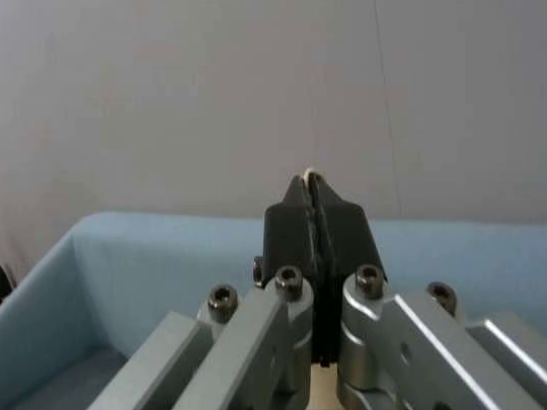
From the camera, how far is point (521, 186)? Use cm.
42.4
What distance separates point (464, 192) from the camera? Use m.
0.468
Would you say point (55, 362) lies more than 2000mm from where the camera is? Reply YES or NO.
NO
